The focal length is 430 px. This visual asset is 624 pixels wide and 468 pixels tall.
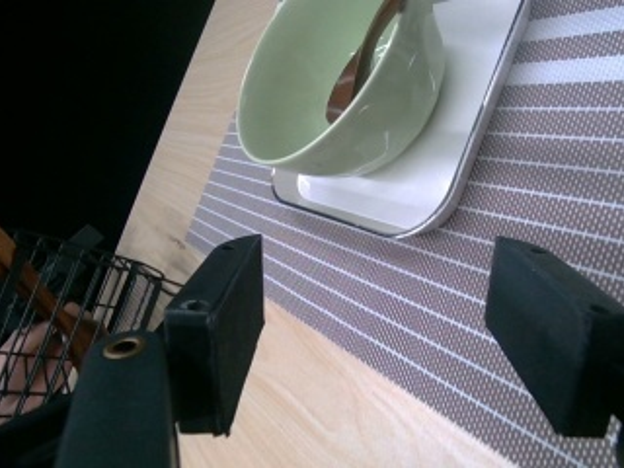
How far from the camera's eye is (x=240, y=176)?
37.7 centimetres

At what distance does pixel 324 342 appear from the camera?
24.2 centimetres

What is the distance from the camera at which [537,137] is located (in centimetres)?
18.0

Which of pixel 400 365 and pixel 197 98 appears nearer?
pixel 400 365

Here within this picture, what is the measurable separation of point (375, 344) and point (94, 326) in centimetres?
28.0

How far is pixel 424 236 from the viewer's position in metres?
0.210

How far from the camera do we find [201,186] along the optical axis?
0.435 m

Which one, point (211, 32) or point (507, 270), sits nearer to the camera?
point (507, 270)

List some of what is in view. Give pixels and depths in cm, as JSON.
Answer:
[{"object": "striped mat", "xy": [605, 147], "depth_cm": 15.7}, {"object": "green bowl", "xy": [312, 108], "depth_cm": 27.1}]

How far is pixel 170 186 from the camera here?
1.647 ft

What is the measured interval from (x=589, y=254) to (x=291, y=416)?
178 mm

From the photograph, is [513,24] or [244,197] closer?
[513,24]

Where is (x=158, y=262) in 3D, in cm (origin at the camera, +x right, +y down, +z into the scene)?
(-16.2, 3.0, 46.1)

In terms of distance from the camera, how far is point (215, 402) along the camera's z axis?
0.241 feet

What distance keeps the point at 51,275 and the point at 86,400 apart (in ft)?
1.408

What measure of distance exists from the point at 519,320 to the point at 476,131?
0.393ft

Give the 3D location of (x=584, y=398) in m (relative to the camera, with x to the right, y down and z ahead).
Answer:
(0.046, 0.028, 0.068)

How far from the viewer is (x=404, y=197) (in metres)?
0.223
